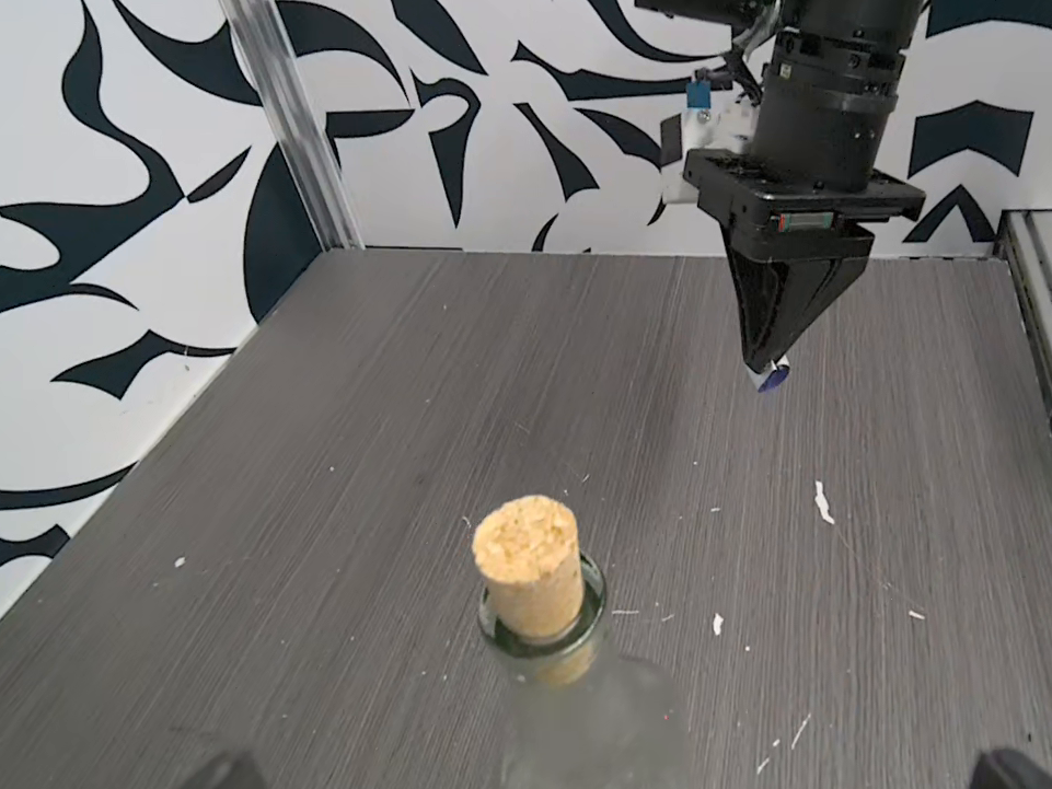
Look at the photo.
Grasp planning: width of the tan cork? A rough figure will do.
2 cm

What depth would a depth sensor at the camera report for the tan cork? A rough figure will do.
15 cm

